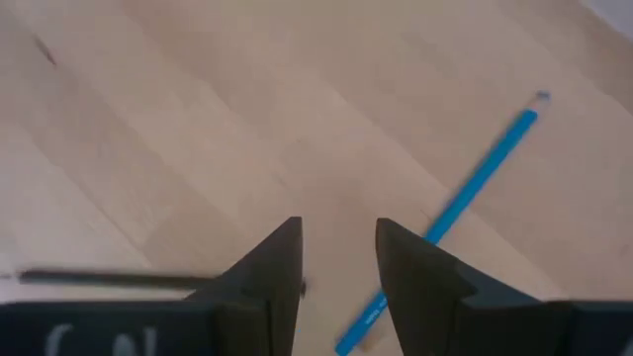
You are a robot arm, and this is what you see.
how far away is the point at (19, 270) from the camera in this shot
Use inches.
7.5 inches or so.
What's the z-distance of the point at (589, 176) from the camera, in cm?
That's 16.8 centimetres.
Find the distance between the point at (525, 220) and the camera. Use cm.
Approximately 16.9 centimetres.
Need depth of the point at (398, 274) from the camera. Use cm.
The point at (398, 274) sits about 9.2 centimetres away.
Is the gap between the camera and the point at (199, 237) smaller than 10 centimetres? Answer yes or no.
No
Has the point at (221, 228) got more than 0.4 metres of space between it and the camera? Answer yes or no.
No
